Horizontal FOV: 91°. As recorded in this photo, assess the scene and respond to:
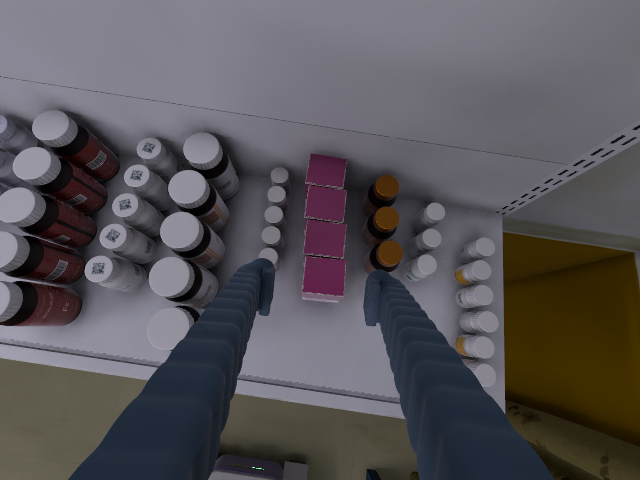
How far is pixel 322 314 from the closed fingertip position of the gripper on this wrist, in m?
0.197

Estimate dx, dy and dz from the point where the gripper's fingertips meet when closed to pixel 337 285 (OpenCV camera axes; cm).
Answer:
(2.3, 1.0, 9.7)

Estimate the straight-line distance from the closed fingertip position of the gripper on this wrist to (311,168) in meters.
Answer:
0.203

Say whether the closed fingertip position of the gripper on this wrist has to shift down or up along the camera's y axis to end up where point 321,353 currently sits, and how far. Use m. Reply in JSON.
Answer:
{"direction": "down", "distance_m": 0.121}

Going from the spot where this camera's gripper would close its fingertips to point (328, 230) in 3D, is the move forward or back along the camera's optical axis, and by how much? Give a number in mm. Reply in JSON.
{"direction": "forward", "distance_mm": 116}

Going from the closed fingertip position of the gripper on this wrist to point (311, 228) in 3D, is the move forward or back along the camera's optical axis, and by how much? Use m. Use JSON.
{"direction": "forward", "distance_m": 0.116}

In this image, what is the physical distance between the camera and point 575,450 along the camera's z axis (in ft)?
2.267

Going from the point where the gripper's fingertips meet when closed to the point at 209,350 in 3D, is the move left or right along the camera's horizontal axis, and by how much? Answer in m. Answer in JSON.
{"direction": "left", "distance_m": 0.040}

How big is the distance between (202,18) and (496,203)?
0.478 m

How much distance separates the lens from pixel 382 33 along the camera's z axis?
25.8cm

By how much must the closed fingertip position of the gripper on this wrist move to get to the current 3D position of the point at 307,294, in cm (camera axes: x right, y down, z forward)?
(-1.6, 2.2, 10.4)

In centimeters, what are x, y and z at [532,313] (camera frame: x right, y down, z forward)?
(71.1, 24.6, 105.3)

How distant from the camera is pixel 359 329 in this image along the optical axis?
48.1 centimetres

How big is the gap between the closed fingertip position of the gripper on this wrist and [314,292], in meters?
0.095

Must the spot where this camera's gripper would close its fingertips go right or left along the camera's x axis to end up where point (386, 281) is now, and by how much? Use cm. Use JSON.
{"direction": "right", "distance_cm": 6.0}

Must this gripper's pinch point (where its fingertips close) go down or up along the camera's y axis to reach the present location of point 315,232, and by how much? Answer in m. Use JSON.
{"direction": "up", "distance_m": 0.058}

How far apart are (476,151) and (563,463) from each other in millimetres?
908

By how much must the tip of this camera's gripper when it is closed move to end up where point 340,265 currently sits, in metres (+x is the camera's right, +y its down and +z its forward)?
(0.027, -0.015, 0.104)

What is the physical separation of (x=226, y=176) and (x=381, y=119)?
0.781ft

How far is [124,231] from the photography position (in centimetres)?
41.9
